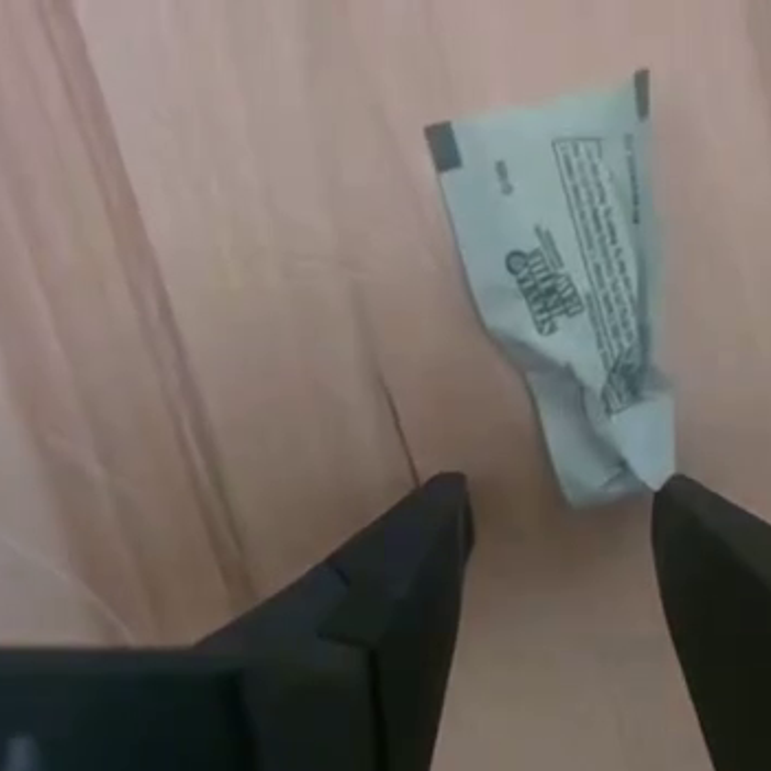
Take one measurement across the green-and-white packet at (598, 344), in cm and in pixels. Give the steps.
Real span ≈ 5.5 cm
Edge pixels: (536, 106), (637, 491)
Span in the image = √((637 - 536)² + (491 - 106)²) = 398 px
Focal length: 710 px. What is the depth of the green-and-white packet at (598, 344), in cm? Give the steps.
Depth = focal length · real span / span in the image = 710 · 5.5 / 398 = 9.8 cm
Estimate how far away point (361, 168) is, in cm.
9.6
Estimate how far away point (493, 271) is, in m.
0.10
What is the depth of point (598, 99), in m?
0.10
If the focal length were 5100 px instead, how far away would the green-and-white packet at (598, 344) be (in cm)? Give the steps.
Depth = focal length · real span / span in the image = 5100 · 5.5 / 398 = 70.5 cm
